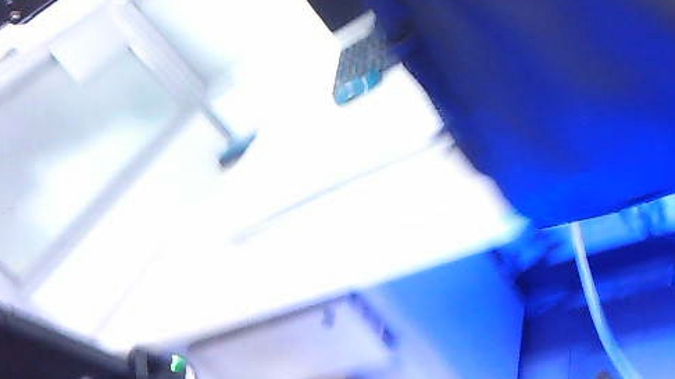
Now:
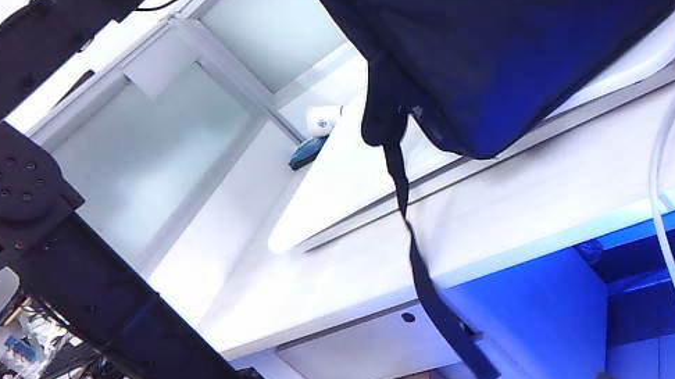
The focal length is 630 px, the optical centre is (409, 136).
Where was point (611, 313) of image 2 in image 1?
[526, 327]
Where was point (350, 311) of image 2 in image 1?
[272, 306]
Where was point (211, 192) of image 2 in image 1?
[133, 183]
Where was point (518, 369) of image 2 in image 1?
[433, 377]
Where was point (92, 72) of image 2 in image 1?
[16, 51]
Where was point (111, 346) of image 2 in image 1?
moved
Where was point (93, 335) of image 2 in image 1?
moved
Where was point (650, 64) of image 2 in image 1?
hidden
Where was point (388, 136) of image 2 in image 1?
moved
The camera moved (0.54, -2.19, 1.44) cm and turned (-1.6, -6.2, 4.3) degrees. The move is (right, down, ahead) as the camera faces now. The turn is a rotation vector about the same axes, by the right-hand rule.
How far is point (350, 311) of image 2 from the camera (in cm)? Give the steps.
Match in image 1: (272, 306)
Lens distortion: small
With the camera's turn undone = (272, 306) rotated by (1.6, 6.2, -4.3) degrees = (355, 292)
Shift in y = 292 - 311 = -19 px
Pixels from centre = 292 - 136 = 156 px
Depth = (focal length × move down - pixels from centre × move ahead) / shift = (630 × (-2.19) - 156 × 1.44) / (-19) = (-1379.7 - 224.64) / (-19) = -1604.34 / (-19) = 84.4 cm
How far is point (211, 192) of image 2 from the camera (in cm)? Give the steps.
Match in image 1: (133, 183)
Lens distortion: small
With the camera's turn undone = (133, 183) rotated by (1.6, 6.2, -4.3) degrees = (215, 181)
Shift in y = 181 - 192 = -11 px
Pixels from centre = 181 - 136 = 45 px
Depth = (focal length × move down - pixels from centre × move ahead) / shift = (630 × (-2.19) - 45 × 1.44) / (-11) = (-1379.7 - 64.8) / (-11) = -1444.5 / (-11) = 131.3 cm
